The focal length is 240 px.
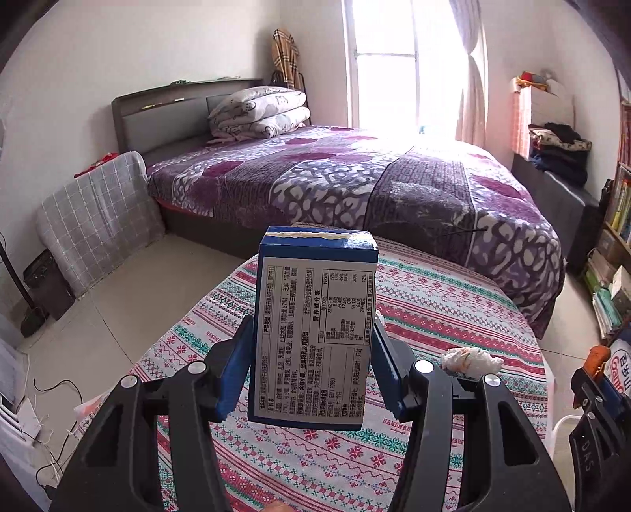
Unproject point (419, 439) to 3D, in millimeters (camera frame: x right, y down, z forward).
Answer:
(28, 46, 45)

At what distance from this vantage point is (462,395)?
0.201 ft

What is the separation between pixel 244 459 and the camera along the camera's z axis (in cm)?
19.6

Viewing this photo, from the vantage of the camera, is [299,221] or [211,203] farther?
[211,203]

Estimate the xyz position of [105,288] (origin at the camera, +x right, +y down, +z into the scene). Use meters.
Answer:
(-0.969, 0.130, 0.834)

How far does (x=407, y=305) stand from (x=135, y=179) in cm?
128.1

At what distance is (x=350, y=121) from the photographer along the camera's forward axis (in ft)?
7.576

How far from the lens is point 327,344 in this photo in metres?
0.103

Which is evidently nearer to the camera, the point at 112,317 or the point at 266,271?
the point at 266,271

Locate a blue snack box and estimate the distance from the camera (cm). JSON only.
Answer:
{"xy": [316, 327], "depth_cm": 10.4}

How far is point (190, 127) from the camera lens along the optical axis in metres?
1.437

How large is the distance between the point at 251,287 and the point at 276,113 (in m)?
1.542

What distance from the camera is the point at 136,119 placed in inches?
41.68

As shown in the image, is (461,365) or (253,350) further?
(461,365)

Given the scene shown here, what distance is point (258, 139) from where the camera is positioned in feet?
4.830

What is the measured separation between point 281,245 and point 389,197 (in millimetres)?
487

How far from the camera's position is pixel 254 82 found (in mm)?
1838

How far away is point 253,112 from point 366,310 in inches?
64.08
